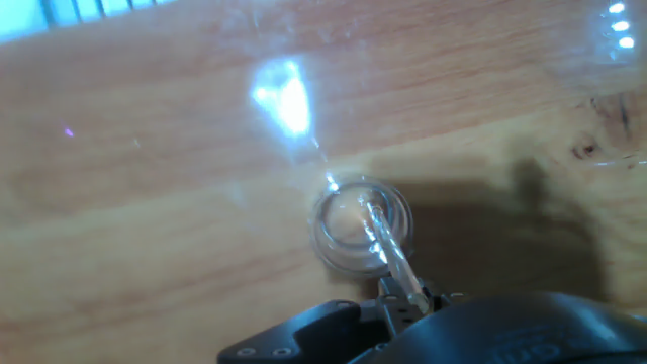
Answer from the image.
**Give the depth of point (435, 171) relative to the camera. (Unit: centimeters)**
Approximately 40.0 cm

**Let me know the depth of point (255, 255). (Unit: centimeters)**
Approximately 40.7 cm

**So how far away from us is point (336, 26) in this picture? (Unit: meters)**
Approximately 0.390 m

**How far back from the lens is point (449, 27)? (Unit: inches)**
Approximately 15.3 in

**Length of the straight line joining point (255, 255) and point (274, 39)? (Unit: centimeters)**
Approximately 18.8 cm

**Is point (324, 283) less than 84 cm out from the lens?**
Yes

